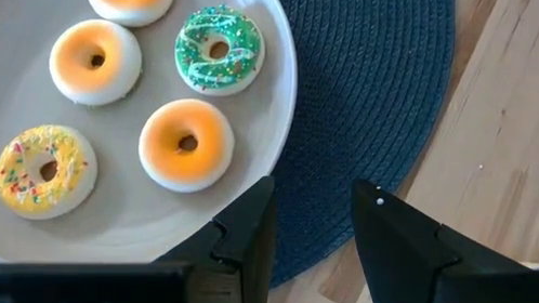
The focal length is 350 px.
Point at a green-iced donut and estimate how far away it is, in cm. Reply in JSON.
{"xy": [217, 76], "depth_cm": 18.4}
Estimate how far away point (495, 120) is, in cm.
20.6
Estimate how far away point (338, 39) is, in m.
0.22
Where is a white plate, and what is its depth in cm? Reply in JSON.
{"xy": [17, 2], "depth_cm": 20.5}
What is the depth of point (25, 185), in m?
0.17
